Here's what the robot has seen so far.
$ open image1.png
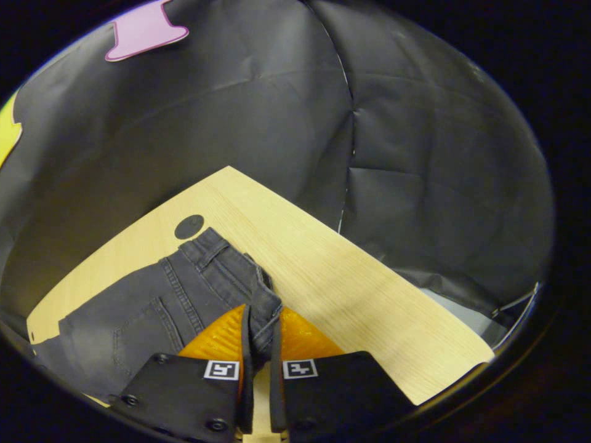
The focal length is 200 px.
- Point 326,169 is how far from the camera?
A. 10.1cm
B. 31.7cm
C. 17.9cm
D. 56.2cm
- D.
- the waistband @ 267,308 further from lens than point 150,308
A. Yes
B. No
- B.
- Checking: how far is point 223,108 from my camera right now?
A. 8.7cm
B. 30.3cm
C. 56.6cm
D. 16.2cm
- B.
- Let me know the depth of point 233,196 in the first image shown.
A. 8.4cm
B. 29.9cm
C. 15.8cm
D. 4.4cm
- B.
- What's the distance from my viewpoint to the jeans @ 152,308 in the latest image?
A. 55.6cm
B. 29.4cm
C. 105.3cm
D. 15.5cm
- D.
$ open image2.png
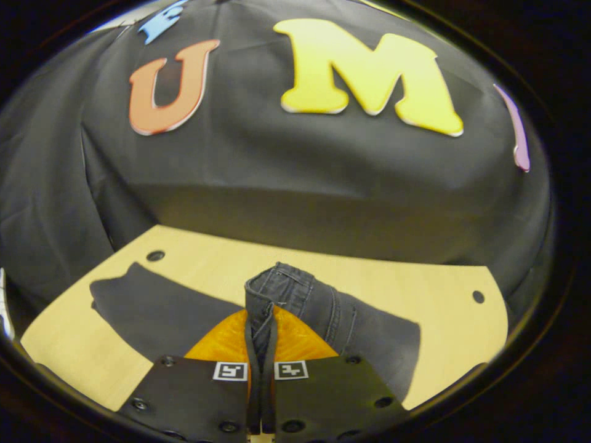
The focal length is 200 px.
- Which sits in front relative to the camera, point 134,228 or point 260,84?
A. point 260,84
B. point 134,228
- A.
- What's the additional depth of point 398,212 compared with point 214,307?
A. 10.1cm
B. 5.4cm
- A.
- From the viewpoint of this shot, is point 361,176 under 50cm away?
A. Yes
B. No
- A.
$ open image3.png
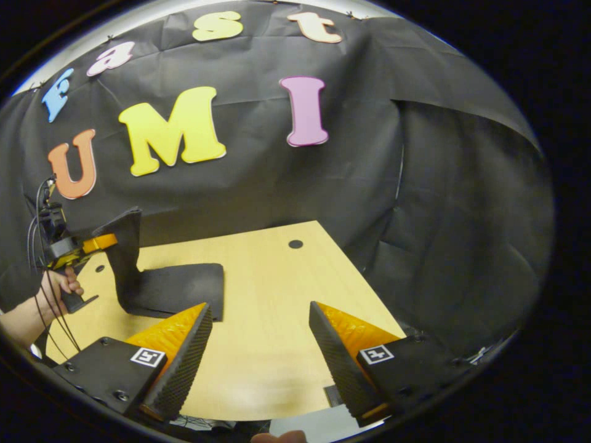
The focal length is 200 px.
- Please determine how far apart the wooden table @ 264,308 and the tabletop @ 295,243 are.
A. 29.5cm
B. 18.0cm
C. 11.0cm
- A.
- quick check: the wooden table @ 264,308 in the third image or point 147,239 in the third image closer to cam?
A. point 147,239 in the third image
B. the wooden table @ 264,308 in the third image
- B.
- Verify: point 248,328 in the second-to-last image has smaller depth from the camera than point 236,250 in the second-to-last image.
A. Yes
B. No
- A.
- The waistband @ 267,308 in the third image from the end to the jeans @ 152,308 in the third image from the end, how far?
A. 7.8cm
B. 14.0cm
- B.
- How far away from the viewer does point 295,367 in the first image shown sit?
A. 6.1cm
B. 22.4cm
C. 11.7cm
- A.
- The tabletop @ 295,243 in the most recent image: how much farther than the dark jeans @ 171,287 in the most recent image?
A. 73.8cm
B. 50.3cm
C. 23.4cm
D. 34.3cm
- C.
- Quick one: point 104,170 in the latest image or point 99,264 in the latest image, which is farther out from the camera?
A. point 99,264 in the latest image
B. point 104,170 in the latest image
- A.
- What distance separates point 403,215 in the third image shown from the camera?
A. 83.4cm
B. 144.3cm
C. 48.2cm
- A.
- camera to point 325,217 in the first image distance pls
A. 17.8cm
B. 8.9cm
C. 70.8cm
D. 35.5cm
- C.
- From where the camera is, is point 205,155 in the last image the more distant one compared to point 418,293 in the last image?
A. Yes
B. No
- B.
